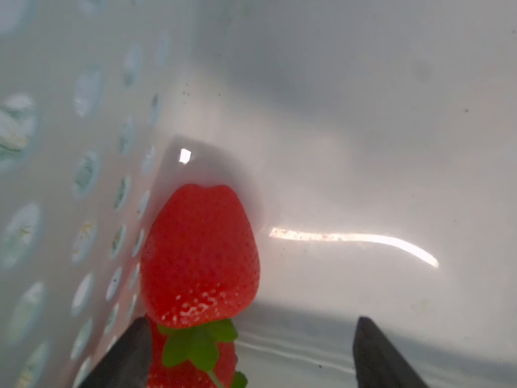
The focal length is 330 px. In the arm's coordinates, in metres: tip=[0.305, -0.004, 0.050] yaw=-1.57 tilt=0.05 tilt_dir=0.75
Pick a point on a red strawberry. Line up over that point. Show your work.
Red strawberry: at (201, 257)
Going straight down, the gripper lands at: (246, 288)
Gap right in the picture ≈ -0.015 m
Gap up in the picture ≈ 0.009 m
Picture right, in the arm's axes = (cos(yaw), sin(yaw)) = (cos(-1.57), sin(-1.57)) = (0.001, -1.000)
Picture up, in the arm's axes = (-sin(yaw), cos(yaw)) = (1.000, 0.001)
Move = gap right * picture right + gap up * picture up = -0.015 * (0.001, -1.000) + 0.009 * (1.000, 0.001) = (0.009, 0.015) m
New position = tip + move = (0.305, -0.004) + (0.009, 0.015) = (0.314, 0.011) m
Distance to move = sqrt(0.009^2 + 0.015^2) = 0.017 m
Lined up to begin with (within 0.02 m)? 0.017 < 0.02, so yes
